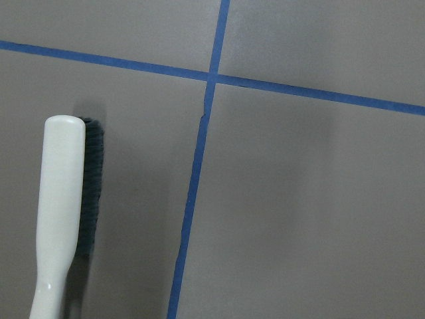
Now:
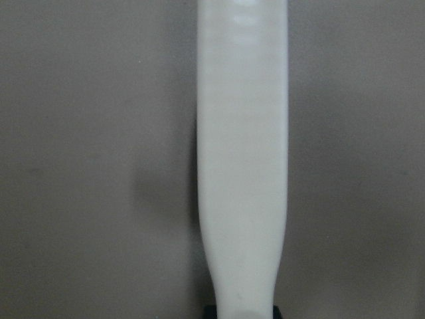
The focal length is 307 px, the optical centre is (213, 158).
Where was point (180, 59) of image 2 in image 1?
[1, 109]
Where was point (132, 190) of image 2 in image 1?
out of view
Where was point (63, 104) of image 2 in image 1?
out of view
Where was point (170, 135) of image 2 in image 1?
out of view
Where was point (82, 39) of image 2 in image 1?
out of view
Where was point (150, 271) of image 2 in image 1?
out of view
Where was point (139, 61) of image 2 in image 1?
out of view
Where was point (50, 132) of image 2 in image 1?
out of view
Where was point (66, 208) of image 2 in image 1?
out of view
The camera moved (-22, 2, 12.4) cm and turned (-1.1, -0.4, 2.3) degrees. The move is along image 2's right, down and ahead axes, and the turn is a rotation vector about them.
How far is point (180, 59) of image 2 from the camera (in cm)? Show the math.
Match in image 1: (1, 109)
Lens distortion: small
With the camera's turn undone = (1, 109) rotated by (1.1, 0.4, -2.3) degrees = (2, 112)
Disparity in x = 2 − 180 = -178 px
Pixels from centre = 2 − 213 = -211 px
Depth = (focal length × move right − pixels from centre × move ahead) / disparity = (307 × (-22) − (-211) × 12.4) / (-178) = (-6754 − (-2616.4)) / (-178) = -4137.6 / (-178) = 23.2 cm
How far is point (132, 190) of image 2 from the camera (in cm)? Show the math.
Match in image 1: out of view, so can't triangulate
Depth ≈ 22.9 cm
